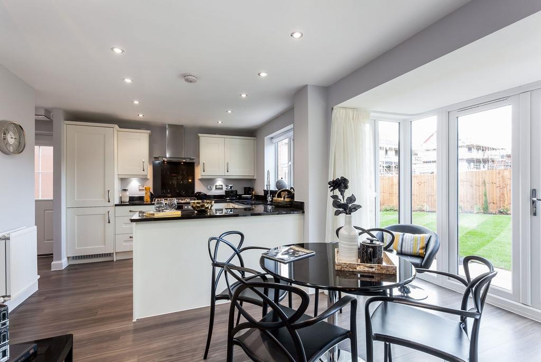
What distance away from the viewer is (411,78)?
2.31 m

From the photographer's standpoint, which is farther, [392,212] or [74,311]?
[392,212]

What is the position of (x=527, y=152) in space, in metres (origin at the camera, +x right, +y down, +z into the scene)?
(2.50, -0.28, 2.50)

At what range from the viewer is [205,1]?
5.62 feet

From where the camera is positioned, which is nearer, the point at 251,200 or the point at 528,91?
the point at 528,91

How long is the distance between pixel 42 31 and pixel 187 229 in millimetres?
2059

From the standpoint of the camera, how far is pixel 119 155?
489cm

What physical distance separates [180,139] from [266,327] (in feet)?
16.0

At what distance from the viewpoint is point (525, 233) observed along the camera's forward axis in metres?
2.52

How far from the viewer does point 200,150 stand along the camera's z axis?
5.51 meters

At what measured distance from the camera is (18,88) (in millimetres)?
2941

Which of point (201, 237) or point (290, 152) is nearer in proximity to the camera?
point (201, 237)

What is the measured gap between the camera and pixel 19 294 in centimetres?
276

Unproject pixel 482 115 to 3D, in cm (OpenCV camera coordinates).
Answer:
(239, -74, 291)

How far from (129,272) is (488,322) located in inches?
175

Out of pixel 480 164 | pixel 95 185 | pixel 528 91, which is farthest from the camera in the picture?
pixel 95 185

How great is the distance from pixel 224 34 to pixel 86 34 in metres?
1.11

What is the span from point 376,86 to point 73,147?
4.70 m

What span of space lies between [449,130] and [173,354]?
148 inches

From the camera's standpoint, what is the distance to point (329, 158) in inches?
123

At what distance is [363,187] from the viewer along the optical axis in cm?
320

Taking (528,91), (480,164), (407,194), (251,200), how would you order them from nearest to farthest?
(528,91) → (480,164) → (407,194) → (251,200)

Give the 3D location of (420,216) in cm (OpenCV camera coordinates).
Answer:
(210, 49, 360)
